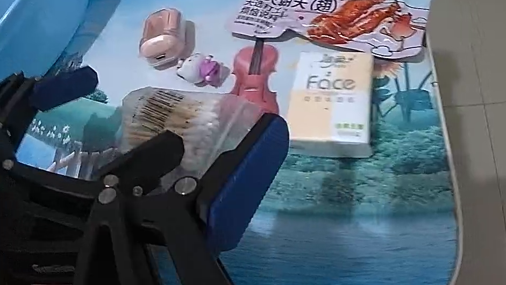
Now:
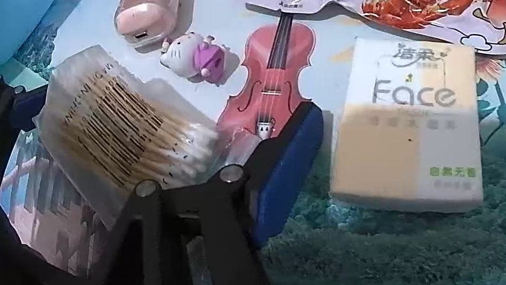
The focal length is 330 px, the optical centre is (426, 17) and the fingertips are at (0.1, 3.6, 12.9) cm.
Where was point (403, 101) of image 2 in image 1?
[324, 87]
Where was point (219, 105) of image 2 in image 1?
[219, 99]
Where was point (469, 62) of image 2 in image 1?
[368, 63]
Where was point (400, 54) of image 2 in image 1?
[324, 60]
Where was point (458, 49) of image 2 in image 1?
[362, 55]
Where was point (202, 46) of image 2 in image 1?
[205, 62]
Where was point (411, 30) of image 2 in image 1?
[339, 45]
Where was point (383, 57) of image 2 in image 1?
[315, 62]
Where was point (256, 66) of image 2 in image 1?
[241, 74]
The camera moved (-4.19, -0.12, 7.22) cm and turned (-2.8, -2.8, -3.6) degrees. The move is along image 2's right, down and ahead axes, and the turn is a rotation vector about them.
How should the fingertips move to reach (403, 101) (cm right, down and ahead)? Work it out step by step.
In image 1: (324, 87)
Lens distortion: too large to triangulate
Depth ≈ 10.8 cm
Right of the camera = (x - centre x) × depth / focal length = (403 - 426) × 10.8 / 330 = -0.8 cm
Down from the camera = (y - centre y) × depth / focal length = (101 - 17) × 10.8 / 330 = 2.7 cm
Offset = (right, down, depth) - fingertips = (-0.8, 2.7, 10.8) - (0.1, 3.6, 12.9) = (-0.9, -0.9, -2.1) cm
Would the fingertips close on that exact spot? maybe
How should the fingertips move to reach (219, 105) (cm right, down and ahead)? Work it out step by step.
In image 1: (219, 99)
Lens distortion: noticeable, but triangulation still works here
Without the rotation = (219, 99) rotated by (2.8, 2.8, 3.6) degrees = (239, 68)
Parallax in y = 68 - 105 = -37 px
Pixels from centre = 68 - 17 = 51 px
Depth = (focal length × move down - pixels from centre × move ahead) / parallax = (330 × (-0.12) - 51 × 7.22) / (-37) = (-39.6 - 368.22) / (-37) = -407.82 / (-37) = 11.0 cm
Right of the camera ≈ -8.3 cm
Down from the camera ≈ 3.6 cm
Offset = (right, down, depth) - fingertips = (-8.3, 3.6, 11.0) - (0.1, 3.6, 12.9) = (-8.4, 0.0, -1.9) cm
Would the fingertips close on that exact spot? no
